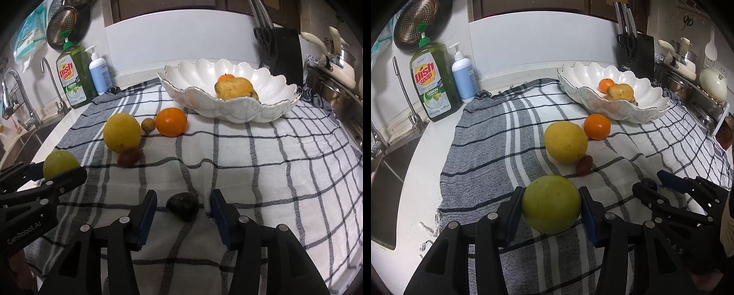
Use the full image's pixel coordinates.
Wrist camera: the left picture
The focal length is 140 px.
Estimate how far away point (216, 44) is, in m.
0.34
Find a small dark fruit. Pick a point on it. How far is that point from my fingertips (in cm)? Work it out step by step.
Where the fingertips would meet: at (184, 194), depth: about 12.9 cm
Small dark fruit: at (183, 205), depth: about 11.7 cm
Ahead = object depth - fingertip depth = 11.7 - 12.9 = -1.2 cm
Right of the fingertips: about -0.2 cm
Down from the fingertips: about 0.7 cm
Distance = sqrt(ahead^2 + right^2 + down^2) = sqrt((-1.2)^2 + (-0.2)^2 + 0.7^2) = 1.4 cm
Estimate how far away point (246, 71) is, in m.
0.30
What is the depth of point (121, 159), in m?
0.17
